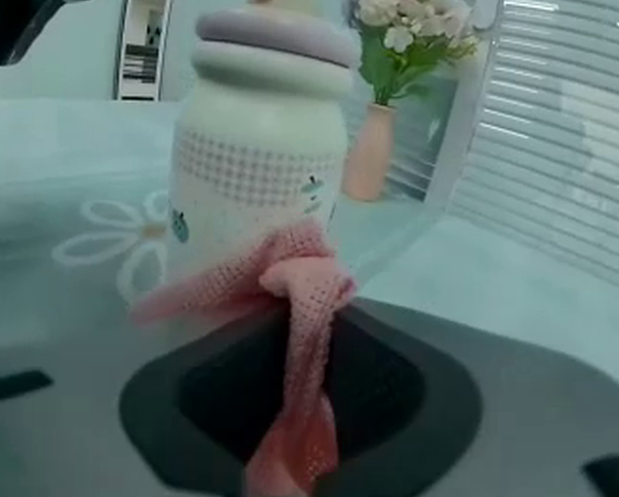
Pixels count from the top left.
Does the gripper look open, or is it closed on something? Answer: Closed on something
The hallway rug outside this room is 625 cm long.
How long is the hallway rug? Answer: 625 cm
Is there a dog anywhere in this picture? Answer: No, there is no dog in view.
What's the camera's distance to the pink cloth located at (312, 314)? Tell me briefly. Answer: 10.0cm from the camera.
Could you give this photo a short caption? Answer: Gripper holding a cloth near a jar
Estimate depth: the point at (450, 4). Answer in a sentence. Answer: I'd estimate 19.2cm.
